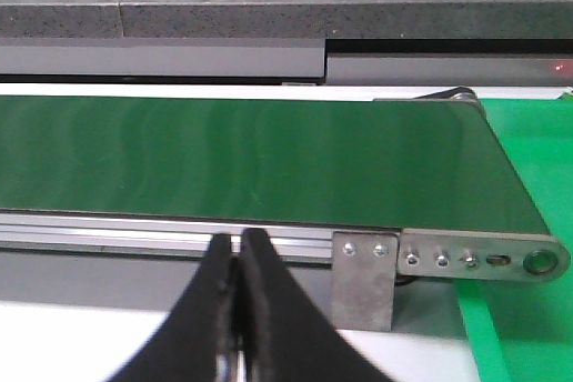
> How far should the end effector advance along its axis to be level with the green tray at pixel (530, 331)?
Roughly 152 millimeters.
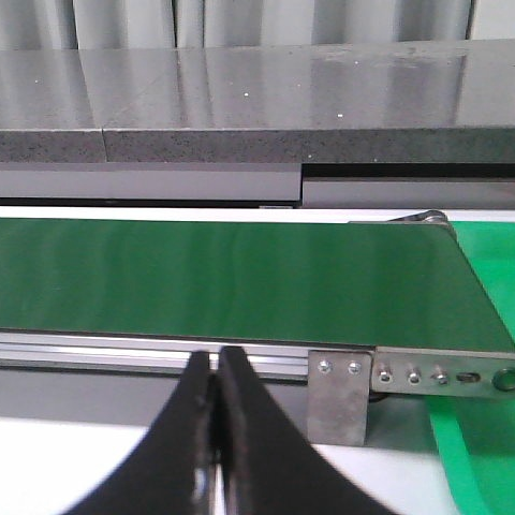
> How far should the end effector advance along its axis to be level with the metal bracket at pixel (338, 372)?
Roughly 153 millimeters.
